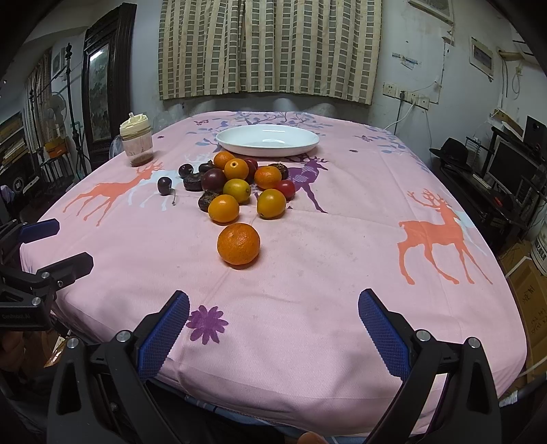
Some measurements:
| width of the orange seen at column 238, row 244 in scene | 4.3 centimetres. |
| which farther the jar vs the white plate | The white plate. |
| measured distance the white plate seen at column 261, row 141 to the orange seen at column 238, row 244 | 42.0 centimetres. |
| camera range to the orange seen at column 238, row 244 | 19.9 centimetres. |
